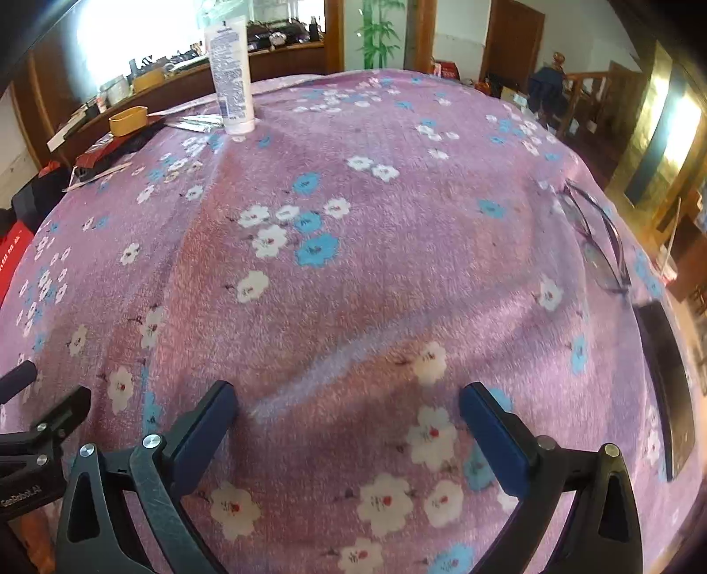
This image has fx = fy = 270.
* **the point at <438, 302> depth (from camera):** 13.7 centimetres
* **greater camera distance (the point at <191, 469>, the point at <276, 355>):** The point at <276, 355>
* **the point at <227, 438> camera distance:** 10.0 centimetres
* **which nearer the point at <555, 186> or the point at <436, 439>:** The point at <436, 439>
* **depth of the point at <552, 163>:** 23.3 centimetres
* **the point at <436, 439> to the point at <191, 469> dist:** 9.6 centimetres
